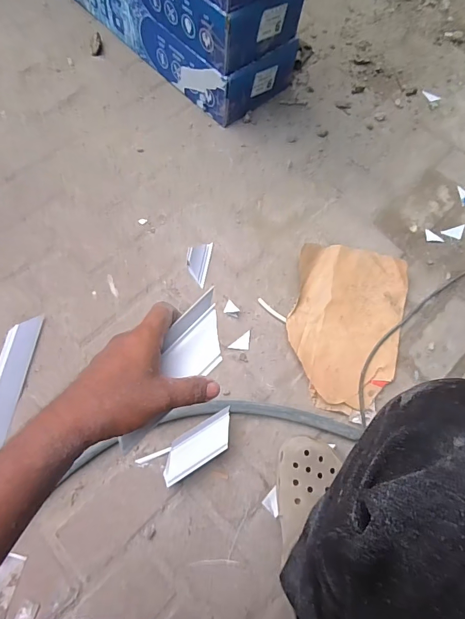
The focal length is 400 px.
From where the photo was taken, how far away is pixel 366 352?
734 millimetres

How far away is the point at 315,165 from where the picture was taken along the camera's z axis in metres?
0.92

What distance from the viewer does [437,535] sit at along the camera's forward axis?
9.65 inches

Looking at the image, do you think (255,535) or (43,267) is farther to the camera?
(43,267)

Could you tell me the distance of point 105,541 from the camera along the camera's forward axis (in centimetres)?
62.8

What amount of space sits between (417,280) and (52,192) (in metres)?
0.80

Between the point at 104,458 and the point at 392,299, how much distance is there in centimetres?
60.4

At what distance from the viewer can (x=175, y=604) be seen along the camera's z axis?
23.65 inches

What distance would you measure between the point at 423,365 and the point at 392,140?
0.55 meters

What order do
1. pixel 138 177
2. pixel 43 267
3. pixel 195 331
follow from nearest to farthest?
pixel 195 331
pixel 43 267
pixel 138 177

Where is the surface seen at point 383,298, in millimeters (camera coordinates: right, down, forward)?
(292, -20, 767)

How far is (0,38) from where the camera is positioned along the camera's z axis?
3.423ft

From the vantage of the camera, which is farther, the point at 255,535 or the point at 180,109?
the point at 180,109

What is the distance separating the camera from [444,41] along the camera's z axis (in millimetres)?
1062

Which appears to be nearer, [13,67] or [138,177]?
[138,177]

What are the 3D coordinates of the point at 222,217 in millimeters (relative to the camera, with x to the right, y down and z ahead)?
(-21, -201, 866)

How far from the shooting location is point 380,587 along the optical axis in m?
0.28

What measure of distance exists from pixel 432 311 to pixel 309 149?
1.541 feet

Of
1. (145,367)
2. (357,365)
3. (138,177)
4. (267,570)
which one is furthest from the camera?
(138,177)

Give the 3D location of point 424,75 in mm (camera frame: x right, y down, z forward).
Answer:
(491, -599, 1014)

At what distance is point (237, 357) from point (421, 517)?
1.680 feet

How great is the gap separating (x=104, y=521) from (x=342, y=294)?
569 mm

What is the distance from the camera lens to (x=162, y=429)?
695 mm
